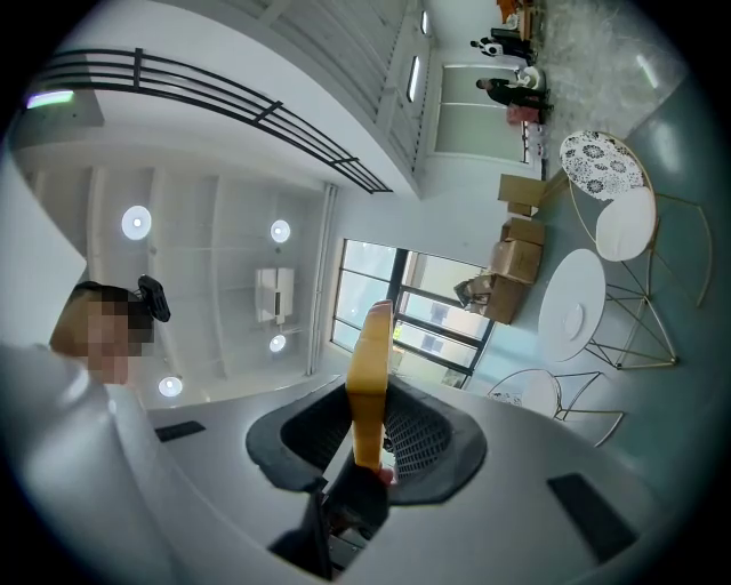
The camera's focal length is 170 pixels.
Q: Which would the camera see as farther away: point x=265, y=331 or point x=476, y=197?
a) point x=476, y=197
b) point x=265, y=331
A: b) point x=265, y=331
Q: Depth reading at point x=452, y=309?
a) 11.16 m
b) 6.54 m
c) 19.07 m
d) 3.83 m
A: d) 3.83 m
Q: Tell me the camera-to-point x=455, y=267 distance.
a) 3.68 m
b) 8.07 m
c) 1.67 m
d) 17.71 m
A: a) 3.68 m
